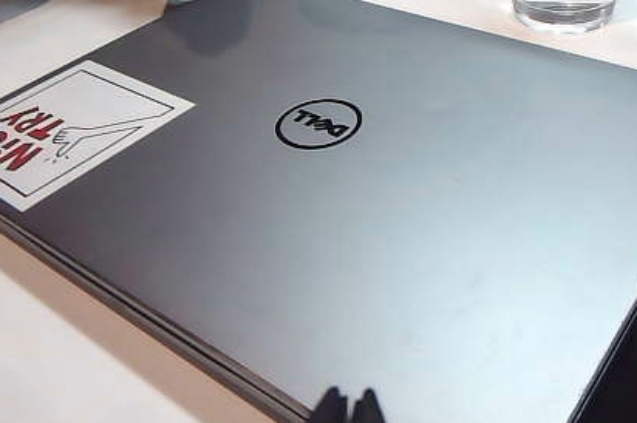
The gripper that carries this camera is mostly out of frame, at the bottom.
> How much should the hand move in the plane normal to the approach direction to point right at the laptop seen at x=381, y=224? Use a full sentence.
The in-plane displacement from the gripper axis to the laptop seen at x=381, y=224 amounts to 9 millimetres to the left and 82 millimetres down.
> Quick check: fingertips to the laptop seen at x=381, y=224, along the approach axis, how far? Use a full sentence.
Projected onto the approach axis, the distance from the fingertips to the laptop seen at x=381, y=224 comes to 148 millimetres.
